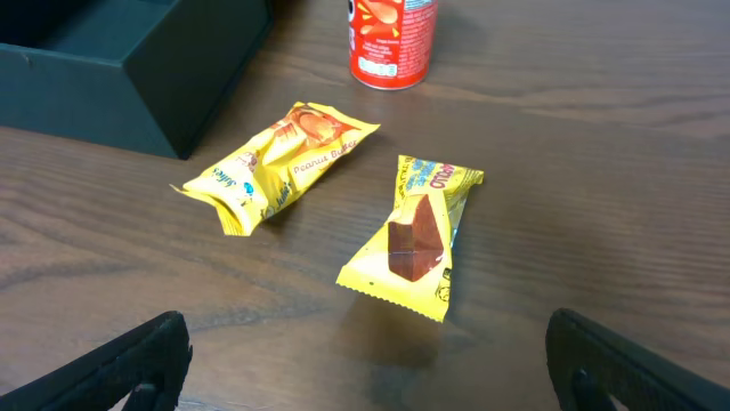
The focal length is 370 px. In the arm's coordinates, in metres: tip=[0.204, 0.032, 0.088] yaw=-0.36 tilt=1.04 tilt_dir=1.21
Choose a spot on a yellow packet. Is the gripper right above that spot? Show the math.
Yellow packet: pixel (262, 177)
Spot straight below the gripper: (363, 397)
Gap right in the picture ≈ -0.057 m
Gap up in the picture ≈ 0.106 m
Picture right, in the arm's axes = (cos(yaw), sin(yaw)) = (cos(-0.36), sin(-0.36)) = (0.936, -0.352)
Picture up, in the arm's axes = (-sin(yaw), cos(yaw)) = (0.352, 0.936)
Move = gap right × picture right + gap up × picture up = -0.057 × (0.936, -0.352) + 0.106 × (0.352, 0.936) = (-0.016, 0.119) m
Target = tip + move = (0.204, 0.032) + (-0.016, 0.119) = (0.188, 0.151) m
Distance to move = √((-0.016)² + 0.119²) = 0.120 m
Lined up (within 0.02 m)? 0.120 ≥ 0.02, so no
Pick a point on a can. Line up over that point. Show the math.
Can: pixel (391, 23)
Spot straight below the gripper: (363, 397)
Gap right in the picture ≈ 0.019 m
Gap up in the picture ≈ 0.219 m
Picture right, in the arm's axes = (cos(yaw), sin(yaw)) = (cos(-0.36), sin(-0.36)) = (0.936, -0.352)
Picture up, in the arm's axes = (-sin(yaw), cos(yaw)) = (0.352, 0.936)
Move = gap right × picture right + gap up × picture up = 0.019 × (0.936, -0.352) + 0.219 × (0.352, 0.936) = (0.095, 0.198) m
Target = tip + move = (0.204, 0.032) + (0.095, 0.198) = (0.299, 0.230) m
Distance to move = √(0.095² + 0.198²) = 0.220 m
Lined up already (within 0.02 m)? 0.220 ≥ 0.02, so no
